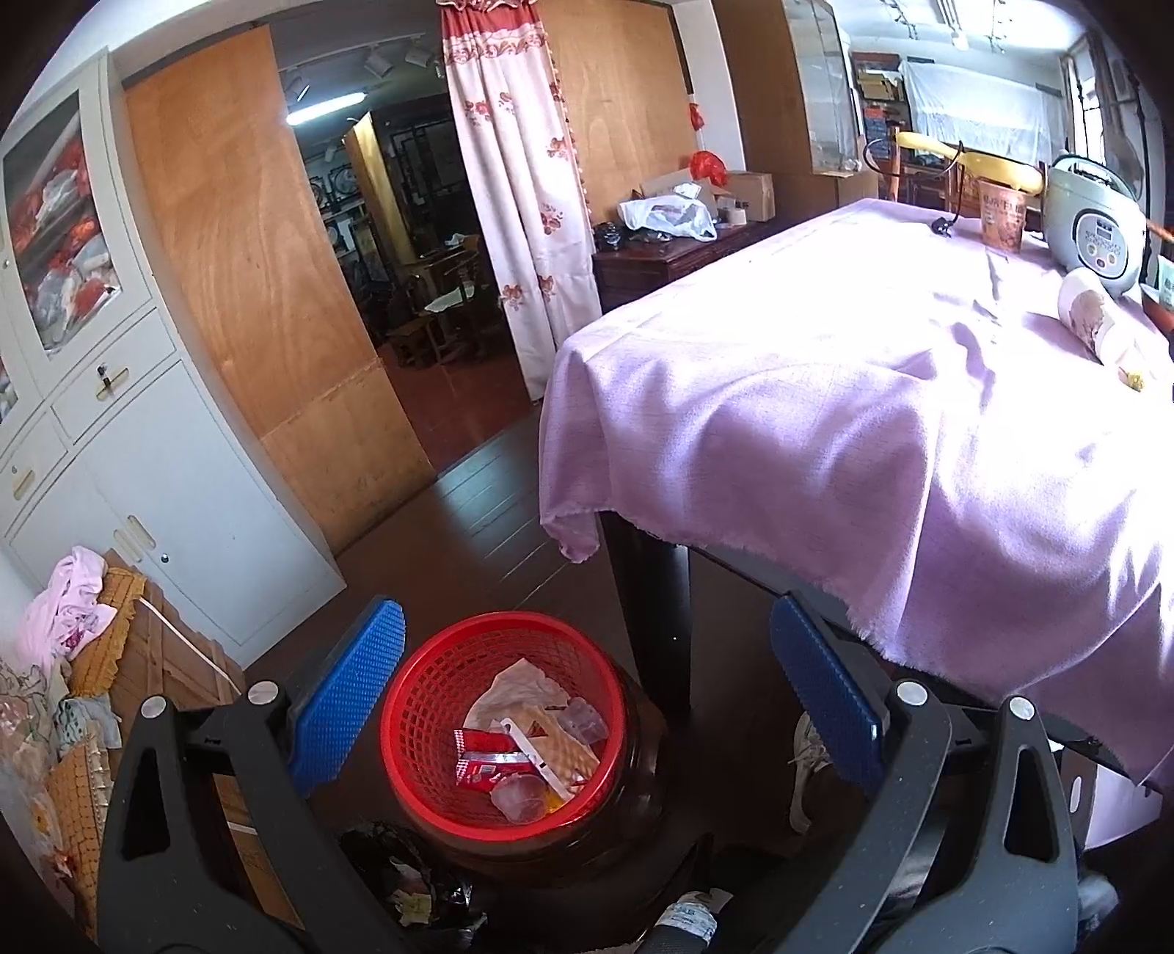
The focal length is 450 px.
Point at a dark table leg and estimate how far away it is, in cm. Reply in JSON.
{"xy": [652, 587], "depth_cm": 48.8}
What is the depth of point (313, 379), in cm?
131.2
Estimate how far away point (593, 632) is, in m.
1.022
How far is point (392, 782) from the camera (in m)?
0.270
